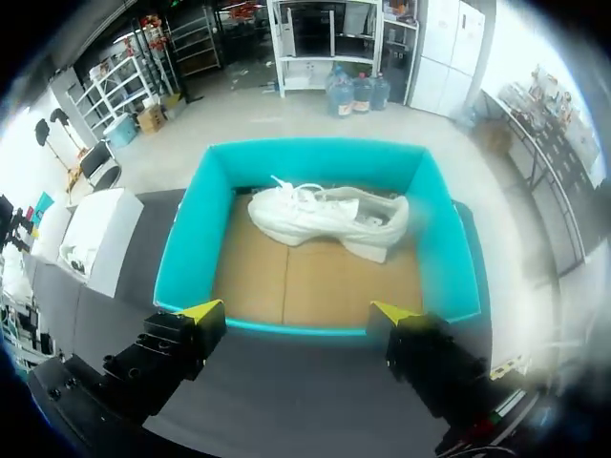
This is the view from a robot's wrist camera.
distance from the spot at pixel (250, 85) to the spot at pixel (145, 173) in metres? 2.12 meters
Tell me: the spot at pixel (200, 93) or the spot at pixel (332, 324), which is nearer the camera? The spot at pixel (332, 324)
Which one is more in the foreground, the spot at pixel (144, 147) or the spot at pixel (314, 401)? The spot at pixel (314, 401)
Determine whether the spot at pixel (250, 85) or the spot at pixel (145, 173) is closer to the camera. The spot at pixel (145, 173)
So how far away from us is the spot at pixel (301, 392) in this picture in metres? 0.26 meters
